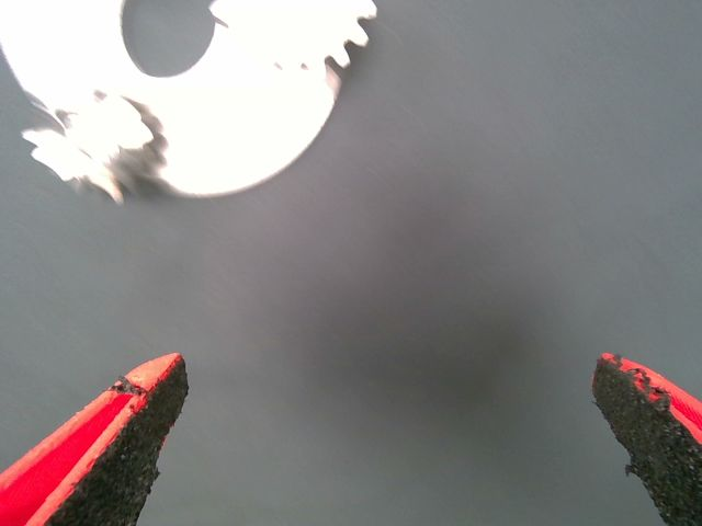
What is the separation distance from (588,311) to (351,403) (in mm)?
128

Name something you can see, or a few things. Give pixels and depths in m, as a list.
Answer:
- plate [236, 132]: 0.181 m

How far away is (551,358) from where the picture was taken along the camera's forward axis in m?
0.211

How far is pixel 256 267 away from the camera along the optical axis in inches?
7.97

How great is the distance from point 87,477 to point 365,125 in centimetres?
16.0

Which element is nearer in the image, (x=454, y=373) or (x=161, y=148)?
(x=161, y=148)

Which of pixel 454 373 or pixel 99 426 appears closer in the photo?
pixel 99 426

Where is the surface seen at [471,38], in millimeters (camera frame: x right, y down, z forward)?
(48, -93, 177)

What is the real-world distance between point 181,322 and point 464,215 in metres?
0.148

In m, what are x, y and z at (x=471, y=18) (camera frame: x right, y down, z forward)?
(0.048, -0.101, 0.175)

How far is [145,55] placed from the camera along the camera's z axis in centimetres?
17.6

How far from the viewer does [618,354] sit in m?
0.212

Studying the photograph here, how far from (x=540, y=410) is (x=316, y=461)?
4.84 inches

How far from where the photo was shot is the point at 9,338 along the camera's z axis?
0.210m

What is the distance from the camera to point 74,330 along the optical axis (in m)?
0.210

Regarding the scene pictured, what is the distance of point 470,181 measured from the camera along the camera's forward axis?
0.629 ft

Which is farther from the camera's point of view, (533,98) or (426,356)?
(426,356)

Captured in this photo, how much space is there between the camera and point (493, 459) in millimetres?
228
